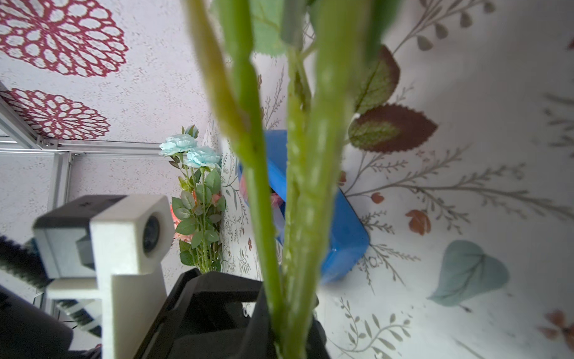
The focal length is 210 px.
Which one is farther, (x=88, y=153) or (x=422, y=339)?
(x=88, y=153)

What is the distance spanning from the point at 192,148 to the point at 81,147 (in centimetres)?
43.1

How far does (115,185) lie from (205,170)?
1.299 feet

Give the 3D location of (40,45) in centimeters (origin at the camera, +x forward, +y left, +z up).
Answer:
(34.7, 42.0, 21.3)

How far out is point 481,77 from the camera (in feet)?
0.27

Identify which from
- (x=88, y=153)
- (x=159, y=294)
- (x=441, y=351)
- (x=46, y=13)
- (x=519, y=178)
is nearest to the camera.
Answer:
(x=519, y=178)

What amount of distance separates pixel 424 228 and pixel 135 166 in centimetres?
80.8

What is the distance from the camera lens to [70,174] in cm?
58.3

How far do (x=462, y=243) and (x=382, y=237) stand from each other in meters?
0.04

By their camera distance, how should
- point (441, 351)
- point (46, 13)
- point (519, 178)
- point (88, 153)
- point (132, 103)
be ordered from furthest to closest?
point (88, 153)
point (132, 103)
point (46, 13)
point (441, 351)
point (519, 178)

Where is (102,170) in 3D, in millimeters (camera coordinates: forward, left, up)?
(633, 564, 28)

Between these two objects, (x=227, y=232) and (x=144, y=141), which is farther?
(x=144, y=141)

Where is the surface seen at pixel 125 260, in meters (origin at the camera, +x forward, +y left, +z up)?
(0.090, 0.070, -0.032)

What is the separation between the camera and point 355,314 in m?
0.14

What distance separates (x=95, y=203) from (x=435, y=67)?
0.560ft

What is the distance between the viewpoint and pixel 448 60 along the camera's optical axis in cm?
9.2

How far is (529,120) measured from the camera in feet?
0.24

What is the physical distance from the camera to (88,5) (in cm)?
30.9

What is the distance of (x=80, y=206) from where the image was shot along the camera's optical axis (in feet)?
0.32

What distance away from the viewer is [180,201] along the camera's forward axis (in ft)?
1.40

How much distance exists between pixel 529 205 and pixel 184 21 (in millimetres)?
463

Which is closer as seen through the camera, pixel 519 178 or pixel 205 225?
pixel 519 178

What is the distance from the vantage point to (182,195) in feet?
1.42
